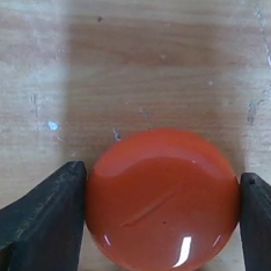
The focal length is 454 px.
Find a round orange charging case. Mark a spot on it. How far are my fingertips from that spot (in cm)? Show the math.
Where the fingertips would meet: pixel (162, 180), depth ≈ 14.9 cm
Round orange charging case: pixel (161, 201), depth ≈ 13.0 cm
Forward = object depth − fingertip depth = 13.0 − 14.9 = -1.9 cm
Right of the fingertips ≈ 0.0 cm
Down from the fingertips ≈ 0.4 cm
Straight-line distance = √(forward² + right² + down²) = √((-1.9)² + 0.0² + 0.4²) = 1.9 cm
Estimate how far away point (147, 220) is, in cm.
13.1
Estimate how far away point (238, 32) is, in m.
0.140
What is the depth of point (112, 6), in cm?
13.7
